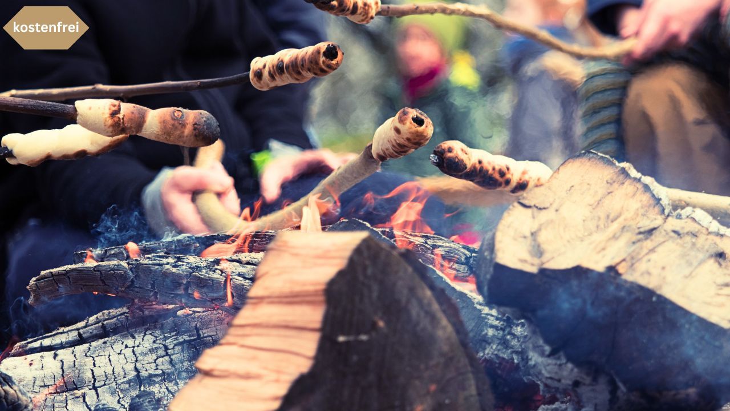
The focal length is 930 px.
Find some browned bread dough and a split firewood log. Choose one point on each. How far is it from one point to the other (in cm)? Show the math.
Browned bread dough: at (488, 168), depth ≈ 97.5 cm
Split firewood log: at (339, 336), depth ≈ 73.6 cm
Gap in the image plane ≈ 20.6 cm
Depth gap = 97.5 − 73.6 = 23.9 cm
Distance = √(gap in the image plane² + depth gap²) = √(20.6² + 23.9²) = 31.6 cm
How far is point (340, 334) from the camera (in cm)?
73.6
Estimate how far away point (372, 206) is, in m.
1.279
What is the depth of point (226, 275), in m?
1.022
